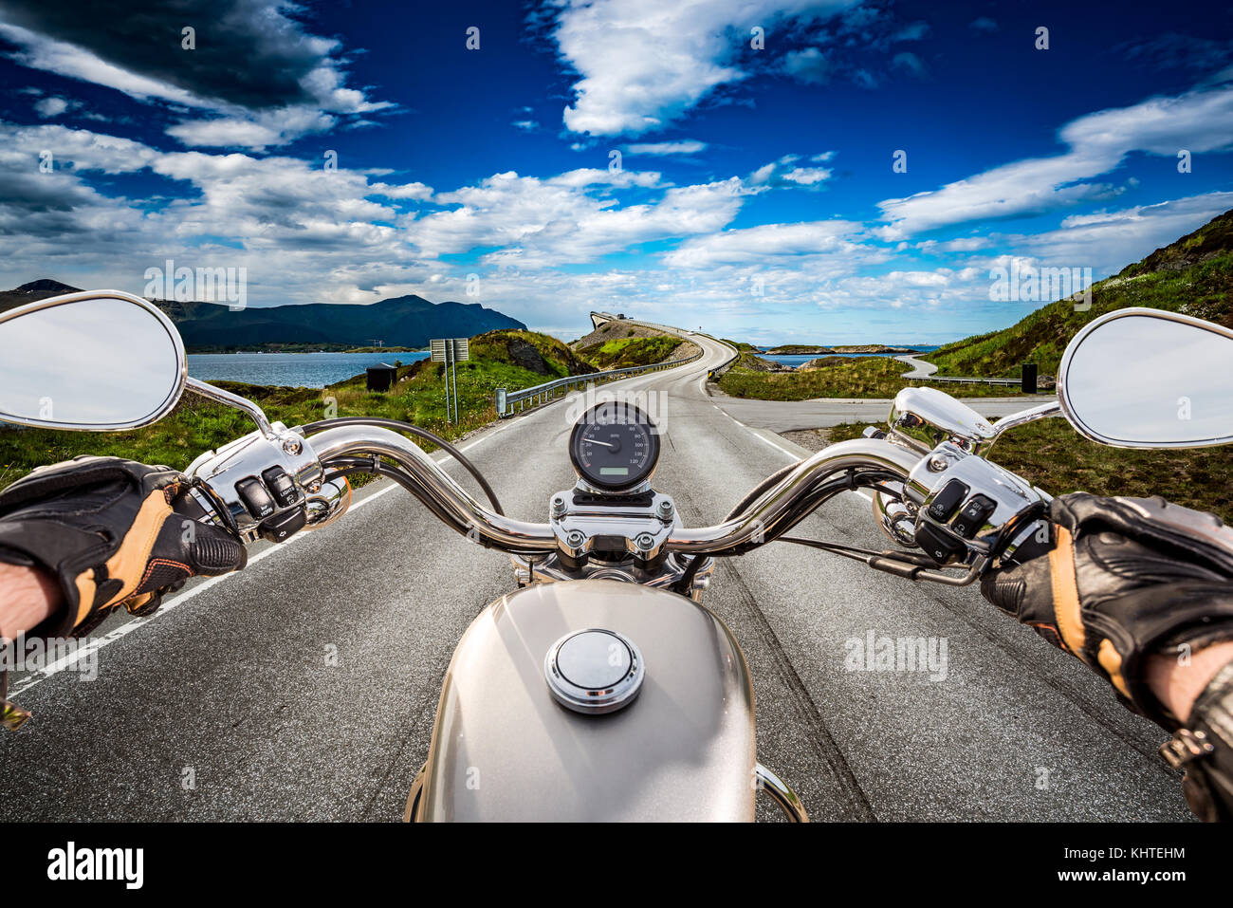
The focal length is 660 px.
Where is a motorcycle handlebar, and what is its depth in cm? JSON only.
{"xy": [541, 538], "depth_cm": 63.3}
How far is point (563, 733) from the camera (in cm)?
40.5
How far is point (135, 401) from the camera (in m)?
0.487
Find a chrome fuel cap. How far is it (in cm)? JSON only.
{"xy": [593, 670], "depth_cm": 41.7}
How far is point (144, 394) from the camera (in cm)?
49.1
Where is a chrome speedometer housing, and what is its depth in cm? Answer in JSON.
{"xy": [615, 447], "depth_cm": 66.9}
